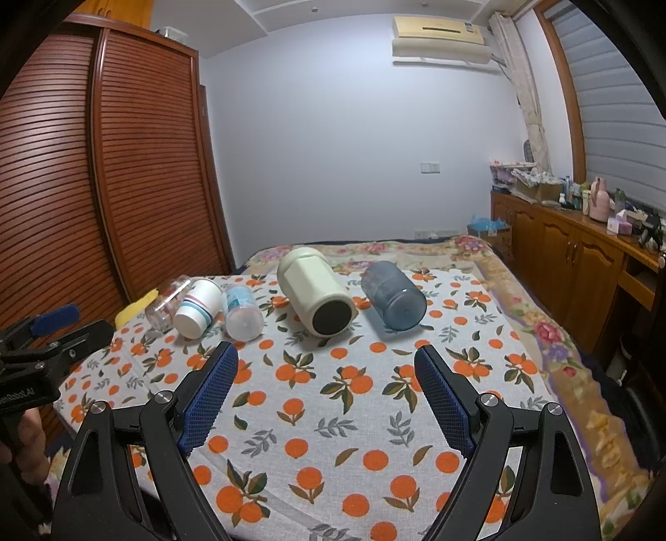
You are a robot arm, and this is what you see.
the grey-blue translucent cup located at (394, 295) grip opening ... 6.0cm
